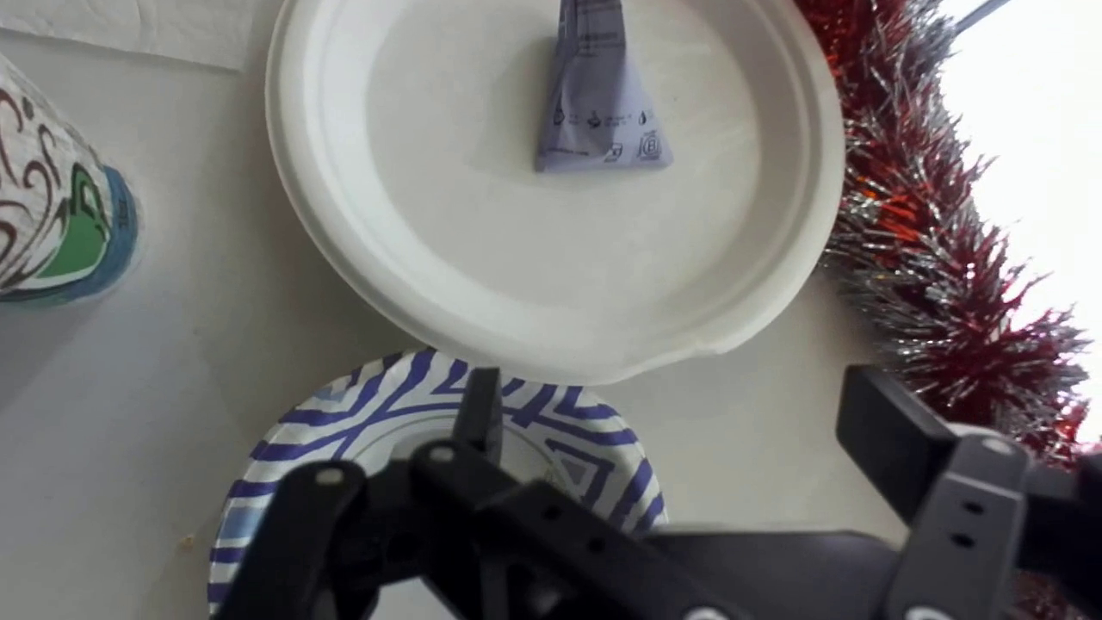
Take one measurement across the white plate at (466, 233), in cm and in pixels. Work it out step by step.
Real size ≈ 20.4 cm
Edge pixels: (287, 192), (840, 192)
Size in pixels = 840 - 287 = 553 px
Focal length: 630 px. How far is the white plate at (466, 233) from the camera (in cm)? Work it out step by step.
Distance = focal length · real size / size in pixels = 630 · 20.4 / 553 = 23.2 cm
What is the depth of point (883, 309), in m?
0.264
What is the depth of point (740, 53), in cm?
27.2
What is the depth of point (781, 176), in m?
0.254
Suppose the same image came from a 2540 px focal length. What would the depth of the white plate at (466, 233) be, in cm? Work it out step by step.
Distance = focal length · real size / size in pixels = 2540 · 20.4 / 553 = 93.7 cm
